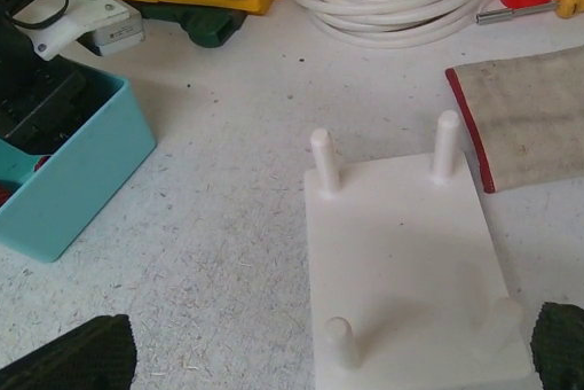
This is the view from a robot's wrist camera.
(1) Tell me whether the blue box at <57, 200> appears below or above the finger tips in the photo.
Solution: In the photo, the blue box at <57, 200> is above the finger tips.
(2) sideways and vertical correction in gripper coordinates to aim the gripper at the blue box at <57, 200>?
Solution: The in-plane displacement from the gripper axis to the blue box at <57, 200> amounts to 19.2 cm left and 8.3 cm down.
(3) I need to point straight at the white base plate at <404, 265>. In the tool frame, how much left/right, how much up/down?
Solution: It's 5.0 cm right and 10.5 cm down in the gripper's frame.
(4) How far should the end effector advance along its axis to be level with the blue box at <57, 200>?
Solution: That'd be 19.9 cm.
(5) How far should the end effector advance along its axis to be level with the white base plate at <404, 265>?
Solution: 15.8 cm forward.
